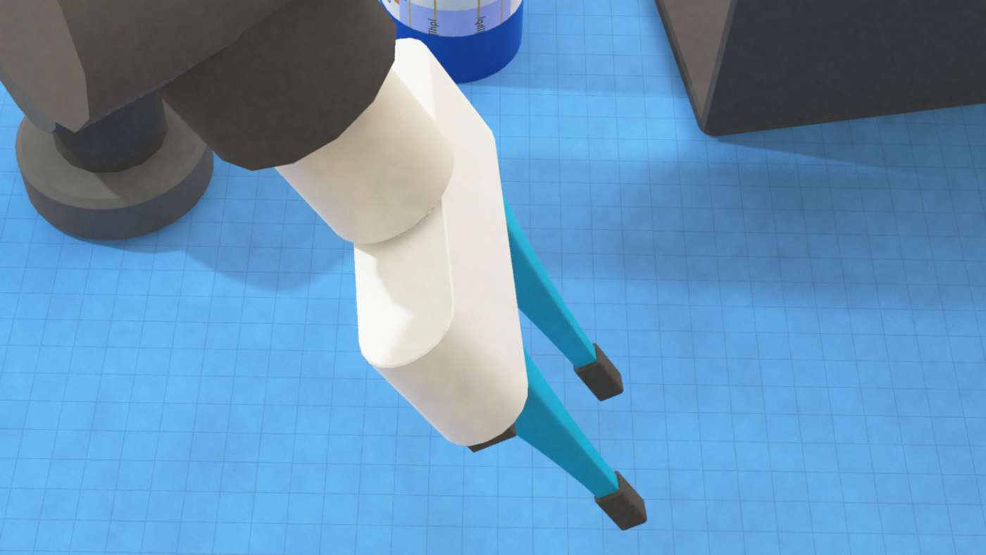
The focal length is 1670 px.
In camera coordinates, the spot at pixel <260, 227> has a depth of 943mm.
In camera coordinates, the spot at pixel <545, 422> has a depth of 540mm.
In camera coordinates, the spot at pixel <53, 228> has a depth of 939mm.
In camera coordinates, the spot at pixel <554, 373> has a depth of 887mm.
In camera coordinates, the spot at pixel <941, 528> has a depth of 834mm.
